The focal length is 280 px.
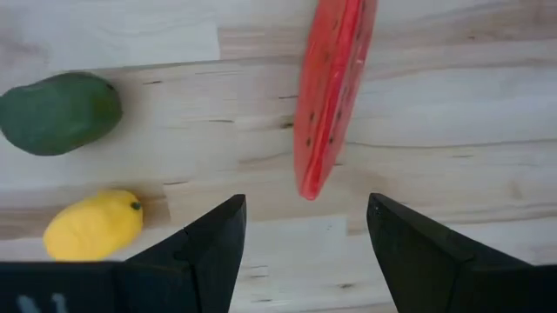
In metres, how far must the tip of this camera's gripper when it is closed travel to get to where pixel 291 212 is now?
0.132

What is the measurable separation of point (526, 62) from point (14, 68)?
380mm

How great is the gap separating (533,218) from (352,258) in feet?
0.560

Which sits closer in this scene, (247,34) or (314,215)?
(247,34)

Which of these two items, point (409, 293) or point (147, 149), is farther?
point (147, 149)

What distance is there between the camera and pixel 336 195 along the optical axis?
9.29 inches

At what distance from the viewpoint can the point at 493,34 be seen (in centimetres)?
20.9

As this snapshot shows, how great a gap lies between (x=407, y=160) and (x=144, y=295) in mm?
229

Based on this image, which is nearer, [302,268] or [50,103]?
[50,103]

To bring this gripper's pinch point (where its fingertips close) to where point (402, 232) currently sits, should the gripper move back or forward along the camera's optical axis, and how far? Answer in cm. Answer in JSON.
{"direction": "back", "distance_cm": 3.0}

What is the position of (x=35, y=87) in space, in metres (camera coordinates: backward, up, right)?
(-0.160, 0.040, -0.143)

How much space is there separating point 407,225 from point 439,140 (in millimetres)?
182

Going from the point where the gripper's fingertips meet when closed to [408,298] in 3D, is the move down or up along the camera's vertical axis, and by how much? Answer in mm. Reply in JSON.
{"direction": "down", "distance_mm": 21}

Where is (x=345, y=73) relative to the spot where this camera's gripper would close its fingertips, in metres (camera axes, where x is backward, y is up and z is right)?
(-0.038, 0.062, 0.023)

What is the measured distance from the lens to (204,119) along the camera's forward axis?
0.700ft

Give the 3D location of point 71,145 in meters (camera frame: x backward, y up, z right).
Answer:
(-0.183, 0.007, -0.139)

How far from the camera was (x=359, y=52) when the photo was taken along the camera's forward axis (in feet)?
0.553

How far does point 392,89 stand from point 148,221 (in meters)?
0.224

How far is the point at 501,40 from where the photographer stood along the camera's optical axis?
0.690 feet

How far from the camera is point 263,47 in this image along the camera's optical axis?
0.664 ft

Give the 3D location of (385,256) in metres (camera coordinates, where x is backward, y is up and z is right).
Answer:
(-0.090, -0.032, 0.033)

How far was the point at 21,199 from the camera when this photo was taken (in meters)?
0.221

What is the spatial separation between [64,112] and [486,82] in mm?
298

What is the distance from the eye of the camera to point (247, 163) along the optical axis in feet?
0.736

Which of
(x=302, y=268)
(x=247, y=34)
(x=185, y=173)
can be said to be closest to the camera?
(x=247, y=34)

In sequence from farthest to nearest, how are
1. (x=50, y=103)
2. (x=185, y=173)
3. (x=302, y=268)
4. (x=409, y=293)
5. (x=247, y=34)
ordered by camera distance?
1. (x=302, y=268)
2. (x=185, y=173)
3. (x=247, y=34)
4. (x=50, y=103)
5. (x=409, y=293)

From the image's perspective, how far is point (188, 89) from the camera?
0.679 ft
